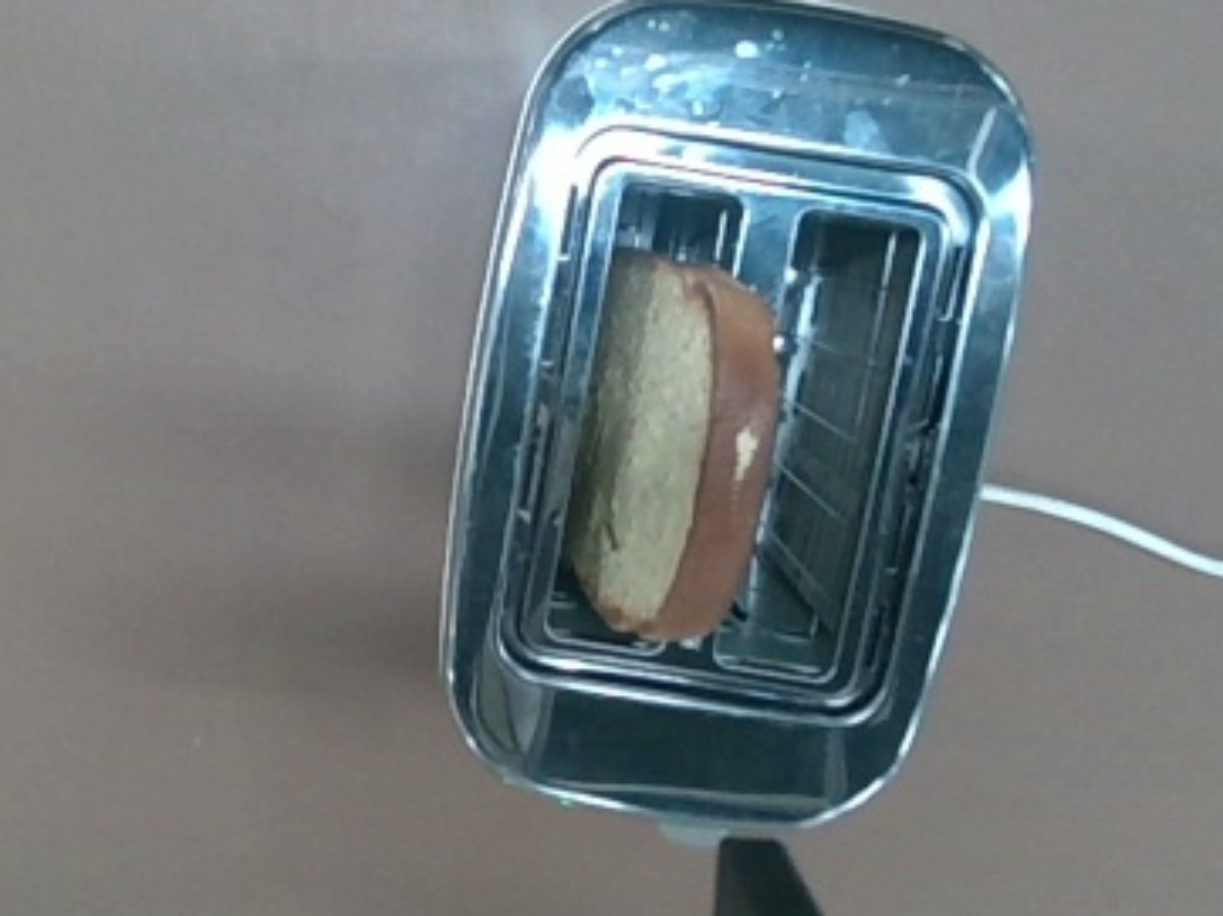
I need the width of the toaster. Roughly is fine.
16 centimeters

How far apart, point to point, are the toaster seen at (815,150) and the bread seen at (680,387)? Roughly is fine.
8 centimeters

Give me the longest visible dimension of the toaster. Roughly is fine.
25 centimeters

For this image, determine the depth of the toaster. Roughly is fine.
37 centimeters

